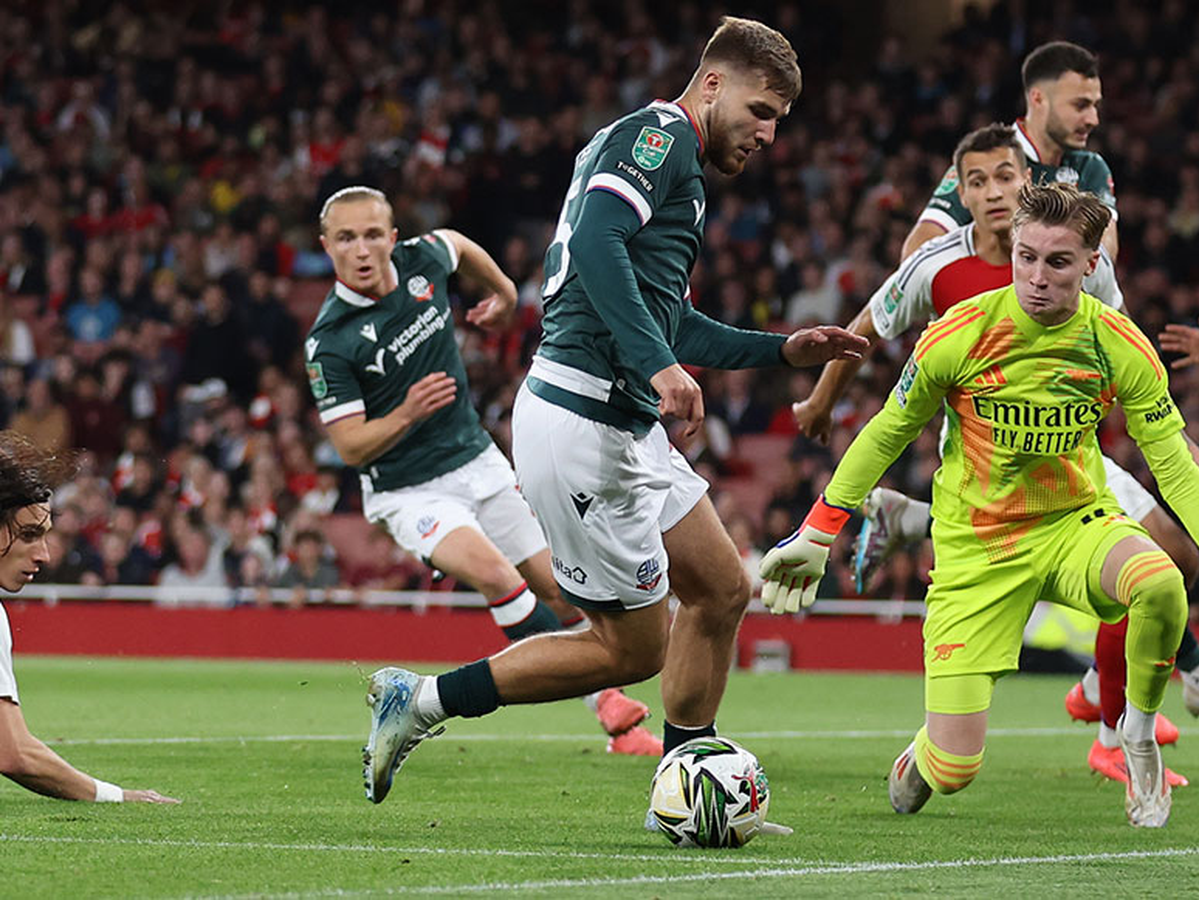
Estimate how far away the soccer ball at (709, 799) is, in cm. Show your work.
Edge pixels: (649, 792), (770, 792)
Actual size ≈ 32.3 cm
Apparent size = 770 - 649 = 121 px
Focal length ≈ 4480 px
Depth = focal length × actual size / apparent size = 4480 × 32.3 / 121 = 1195.9 cm
